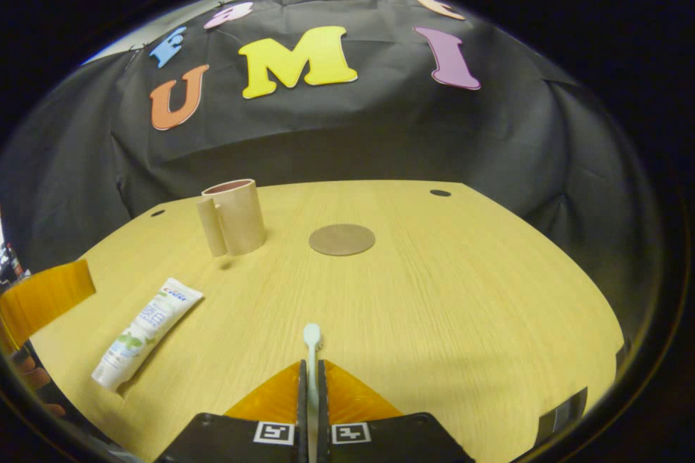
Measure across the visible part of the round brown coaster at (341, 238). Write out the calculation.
Physical size ≈ 8.9 cm
Edge pixels: (309, 239), (375, 239)
Size in pixels = 375 - 309 = 66 px
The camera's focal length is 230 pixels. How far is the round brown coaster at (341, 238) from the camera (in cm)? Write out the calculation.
Depth = focal length * physical size / size in pixels = 230 * 8.9 / 66 = 31.0 cm
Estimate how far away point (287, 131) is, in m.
0.565
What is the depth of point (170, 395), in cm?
11.6
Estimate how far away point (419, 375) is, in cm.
12.4
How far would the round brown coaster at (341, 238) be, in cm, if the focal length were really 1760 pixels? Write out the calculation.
Depth = focal length * physical size / size in pixels = 1760 * 8.9 / 66 = 237.3 cm
